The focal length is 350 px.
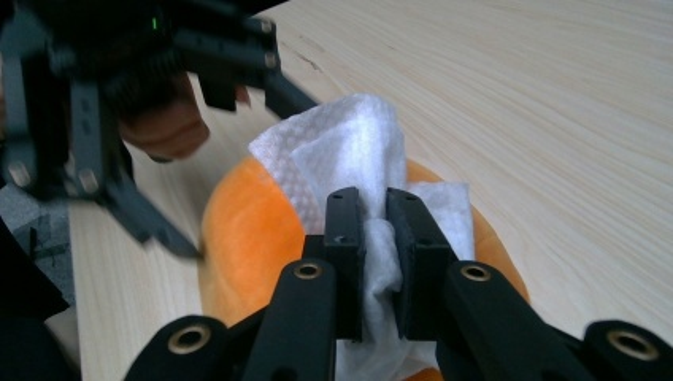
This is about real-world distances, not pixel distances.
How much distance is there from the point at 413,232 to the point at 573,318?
0.150 metres

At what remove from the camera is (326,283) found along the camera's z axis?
0.210 ft

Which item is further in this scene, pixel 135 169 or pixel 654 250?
pixel 135 169

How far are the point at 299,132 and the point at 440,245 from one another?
0.226 ft

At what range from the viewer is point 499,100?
28.9 centimetres

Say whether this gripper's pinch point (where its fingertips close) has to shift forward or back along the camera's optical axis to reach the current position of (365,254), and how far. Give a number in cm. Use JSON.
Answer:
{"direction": "back", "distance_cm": 2.7}

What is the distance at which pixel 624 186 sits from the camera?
0.217 meters

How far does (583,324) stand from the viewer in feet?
0.556

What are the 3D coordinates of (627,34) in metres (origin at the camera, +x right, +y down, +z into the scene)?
(0.276, -0.149, 0.323)

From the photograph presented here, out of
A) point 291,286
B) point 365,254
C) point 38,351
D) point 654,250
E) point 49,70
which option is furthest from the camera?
point 38,351

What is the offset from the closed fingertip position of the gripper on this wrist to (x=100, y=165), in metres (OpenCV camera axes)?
(-0.094, -0.018, 0.011)

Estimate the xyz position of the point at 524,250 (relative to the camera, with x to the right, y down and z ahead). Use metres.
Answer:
(0.110, 0.034, 0.199)

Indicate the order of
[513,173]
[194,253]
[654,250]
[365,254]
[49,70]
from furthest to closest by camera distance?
[513,173] → [654,250] → [49,70] → [194,253] → [365,254]

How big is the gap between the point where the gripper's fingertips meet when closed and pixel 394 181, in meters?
0.016

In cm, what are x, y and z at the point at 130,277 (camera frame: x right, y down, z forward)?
(-13.7, 5.7, 22.9)

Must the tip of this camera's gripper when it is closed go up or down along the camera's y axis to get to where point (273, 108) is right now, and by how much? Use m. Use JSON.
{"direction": "up", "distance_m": 0.051}

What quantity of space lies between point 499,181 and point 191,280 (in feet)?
0.704

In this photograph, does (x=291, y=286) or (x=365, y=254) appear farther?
(x=365, y=254)

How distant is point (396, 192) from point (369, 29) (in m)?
0.363

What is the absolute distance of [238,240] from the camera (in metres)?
0.105

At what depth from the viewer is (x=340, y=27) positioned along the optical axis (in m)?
0.420

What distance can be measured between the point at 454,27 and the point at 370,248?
374 millimetres

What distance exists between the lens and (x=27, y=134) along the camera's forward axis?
12.3 cm

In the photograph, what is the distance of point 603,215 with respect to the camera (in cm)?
20.6

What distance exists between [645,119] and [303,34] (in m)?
0.348

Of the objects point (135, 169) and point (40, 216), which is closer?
point (135, 169)

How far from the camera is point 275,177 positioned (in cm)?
11.4
